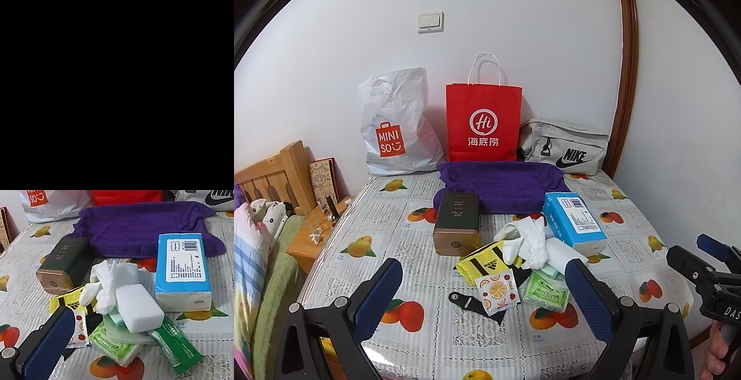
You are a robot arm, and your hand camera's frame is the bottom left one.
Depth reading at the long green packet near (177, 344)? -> Approx. 0.289 metres
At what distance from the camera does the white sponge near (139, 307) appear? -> Approx. 0.304 metres
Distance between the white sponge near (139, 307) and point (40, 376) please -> Approx. 0.231 metres
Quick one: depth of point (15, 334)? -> Approx. 0.385 metres
